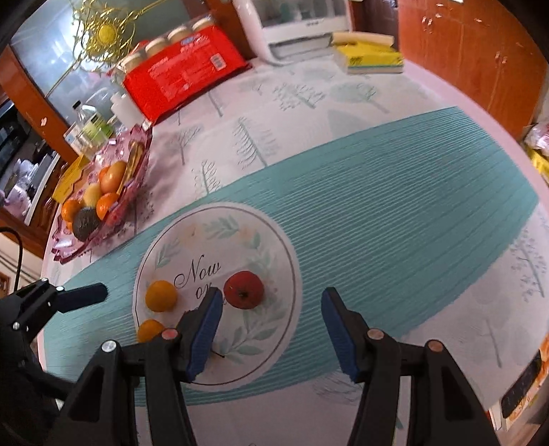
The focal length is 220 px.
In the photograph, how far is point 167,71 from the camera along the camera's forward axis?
0.367 m

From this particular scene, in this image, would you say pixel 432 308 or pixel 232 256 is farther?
pixel 232 256

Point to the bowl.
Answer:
[145, 143]

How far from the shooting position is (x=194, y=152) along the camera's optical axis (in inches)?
12.68

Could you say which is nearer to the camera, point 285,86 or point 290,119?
point 290,119

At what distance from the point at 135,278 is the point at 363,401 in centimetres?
27.7

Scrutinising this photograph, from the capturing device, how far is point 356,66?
333 mm

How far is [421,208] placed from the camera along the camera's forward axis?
0.616 feet

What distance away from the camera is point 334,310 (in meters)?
0.093

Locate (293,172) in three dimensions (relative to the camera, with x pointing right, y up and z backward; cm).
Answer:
(2.2, 5.9, -24.8)

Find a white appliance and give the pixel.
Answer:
(299, 29)

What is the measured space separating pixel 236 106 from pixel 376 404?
1.437ft

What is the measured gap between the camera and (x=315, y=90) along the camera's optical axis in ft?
1.106

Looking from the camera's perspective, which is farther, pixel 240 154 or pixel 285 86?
pixel 285 86

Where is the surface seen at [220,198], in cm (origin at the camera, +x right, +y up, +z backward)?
(-6.5, 2.9, -25.5)

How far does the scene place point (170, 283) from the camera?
0.198 m

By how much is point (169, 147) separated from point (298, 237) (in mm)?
310

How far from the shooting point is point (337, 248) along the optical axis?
19.1cm

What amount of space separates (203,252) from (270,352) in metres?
0.123
